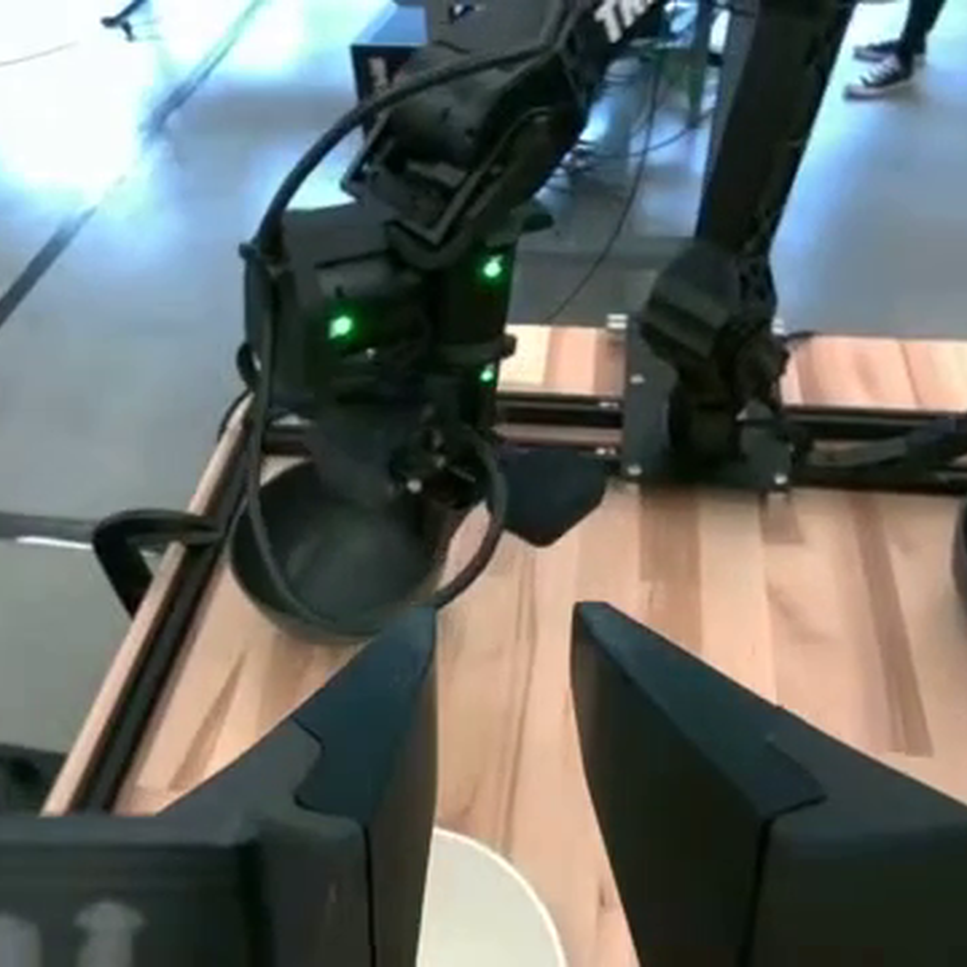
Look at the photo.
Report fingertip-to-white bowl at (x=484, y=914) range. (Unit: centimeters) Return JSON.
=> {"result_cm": 37.2}
